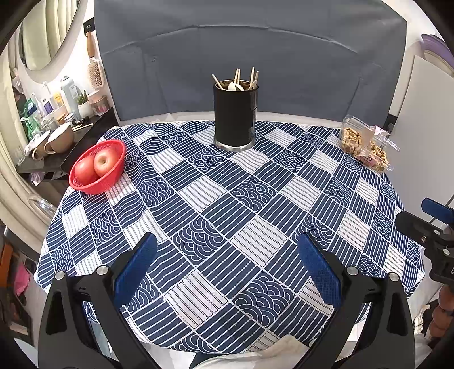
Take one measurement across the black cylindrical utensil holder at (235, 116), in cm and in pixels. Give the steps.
True span ~ 9.8 cm
Opposite edges: (214, 114), (255, 117)
Span in pixels = sqrt((255 - 214)**2 + (117 - 114)**2) = 41 px
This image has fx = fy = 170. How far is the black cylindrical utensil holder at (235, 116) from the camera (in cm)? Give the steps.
Depth = focal length * true span / span in pixels = 170 * 9.8 / 41 = 40.6 cm
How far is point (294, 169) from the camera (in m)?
0.395
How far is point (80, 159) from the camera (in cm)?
35.2
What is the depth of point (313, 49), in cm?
36.6
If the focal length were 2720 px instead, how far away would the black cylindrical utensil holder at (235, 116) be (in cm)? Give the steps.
Depth = focal length * true span / span in pixels = 2720 * 9.8 / 41 = 650.1 cm
